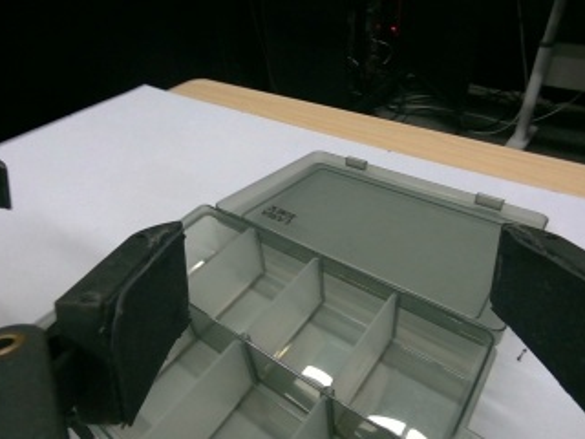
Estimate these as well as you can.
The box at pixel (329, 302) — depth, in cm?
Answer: 24.5 cm
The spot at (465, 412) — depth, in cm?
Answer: 15.4 cm
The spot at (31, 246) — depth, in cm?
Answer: 32.7 cm
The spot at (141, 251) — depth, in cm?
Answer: 8.1 cm
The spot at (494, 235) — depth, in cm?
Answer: 28.1 cm
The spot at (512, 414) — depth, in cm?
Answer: 18.8 cm
